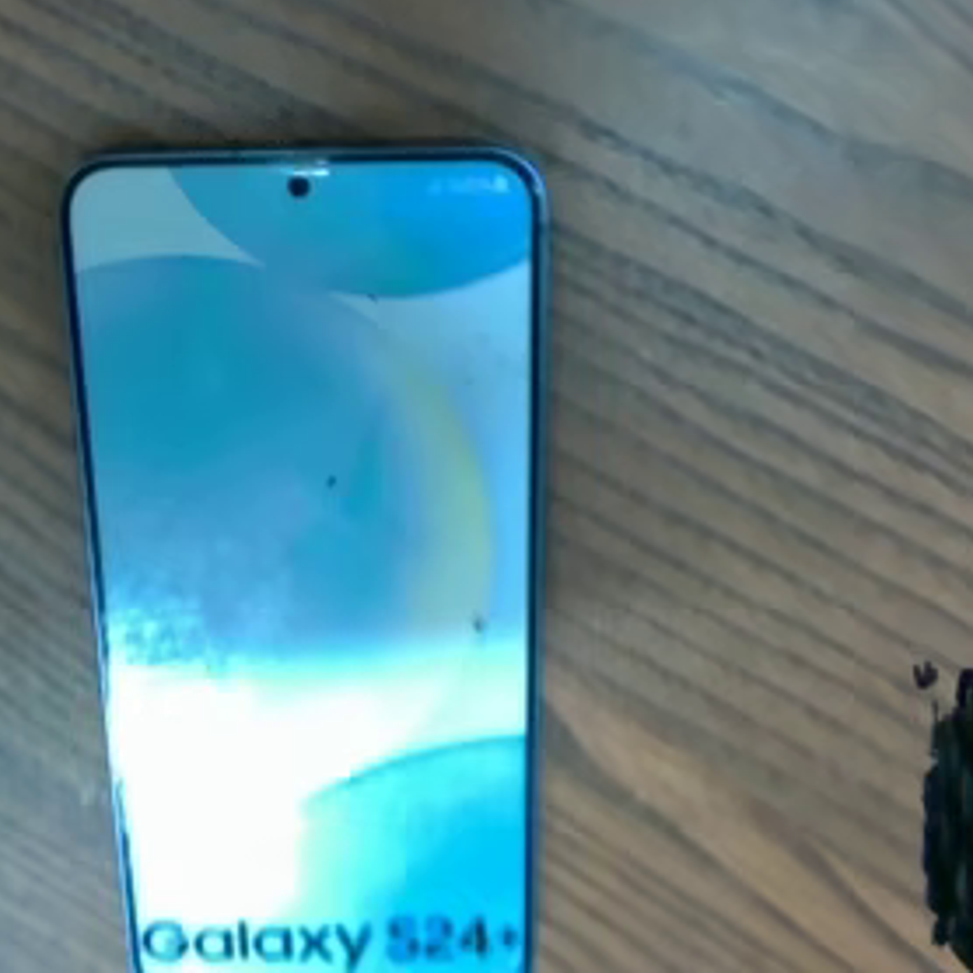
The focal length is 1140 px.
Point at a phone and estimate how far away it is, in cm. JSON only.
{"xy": [309, 285], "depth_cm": 17.8}
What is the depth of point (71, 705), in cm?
20.6
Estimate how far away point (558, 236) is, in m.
0.187
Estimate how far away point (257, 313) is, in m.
0.179
